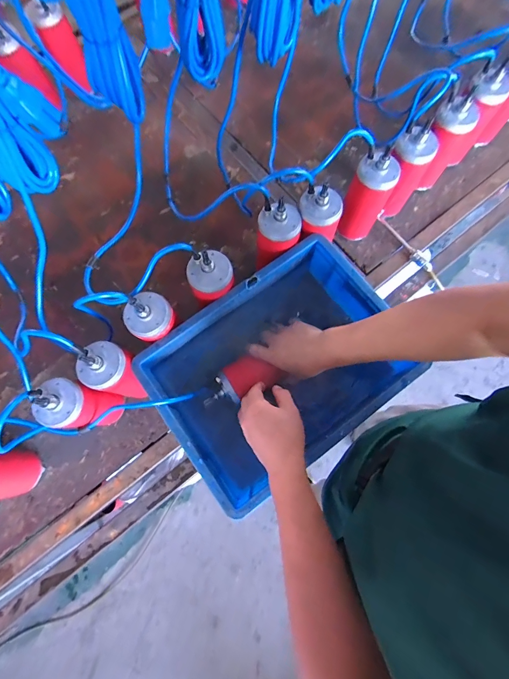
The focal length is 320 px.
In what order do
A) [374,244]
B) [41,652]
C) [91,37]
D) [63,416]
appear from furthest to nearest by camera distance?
[41,652], [374,244], [63,416], [91,37]

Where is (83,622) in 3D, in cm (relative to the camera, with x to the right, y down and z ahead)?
(-66.0, 109.0, 124.8)

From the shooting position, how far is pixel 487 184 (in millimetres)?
739

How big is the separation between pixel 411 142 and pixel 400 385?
0.436 metres

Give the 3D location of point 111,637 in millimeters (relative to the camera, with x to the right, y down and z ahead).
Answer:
(-542, 1130, 1232)

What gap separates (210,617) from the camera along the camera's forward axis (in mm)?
1215

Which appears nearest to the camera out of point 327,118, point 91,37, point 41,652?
point 91,37

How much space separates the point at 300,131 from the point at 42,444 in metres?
0.913

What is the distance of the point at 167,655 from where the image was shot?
1.213m

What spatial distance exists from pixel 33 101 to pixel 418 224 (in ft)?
2.382

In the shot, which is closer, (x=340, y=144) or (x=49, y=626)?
(x=340, y=144)

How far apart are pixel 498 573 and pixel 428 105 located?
0.657 metres

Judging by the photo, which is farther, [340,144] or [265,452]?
[340,144]

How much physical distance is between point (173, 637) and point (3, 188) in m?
1.547

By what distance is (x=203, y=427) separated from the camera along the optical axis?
596mm

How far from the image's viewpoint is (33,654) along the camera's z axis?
1.209 meters

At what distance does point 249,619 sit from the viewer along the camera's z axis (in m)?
1.217

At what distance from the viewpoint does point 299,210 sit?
1.808ft

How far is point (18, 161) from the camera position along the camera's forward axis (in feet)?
1.208

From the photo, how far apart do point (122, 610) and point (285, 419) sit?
1321 mm

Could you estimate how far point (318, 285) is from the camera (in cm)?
64.8

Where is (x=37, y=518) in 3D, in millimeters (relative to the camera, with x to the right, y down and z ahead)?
(-403, 333, 602)

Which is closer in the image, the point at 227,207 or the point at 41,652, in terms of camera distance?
the point at 227,207
